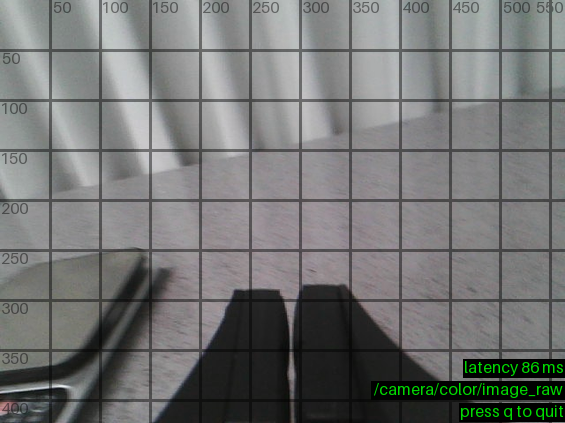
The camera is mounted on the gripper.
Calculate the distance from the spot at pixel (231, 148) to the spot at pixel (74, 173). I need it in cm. approx. 28.1 cm
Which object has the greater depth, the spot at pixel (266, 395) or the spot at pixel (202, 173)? the spot at pixel (202, 173)
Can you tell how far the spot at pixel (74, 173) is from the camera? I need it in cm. approx. 75.6 cm
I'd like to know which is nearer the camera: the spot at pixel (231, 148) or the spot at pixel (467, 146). the spot at pixel (467, 146)
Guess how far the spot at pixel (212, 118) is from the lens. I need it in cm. approx. 70.5 cm
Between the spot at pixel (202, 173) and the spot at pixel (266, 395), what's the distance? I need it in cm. approx. 60.7 cm
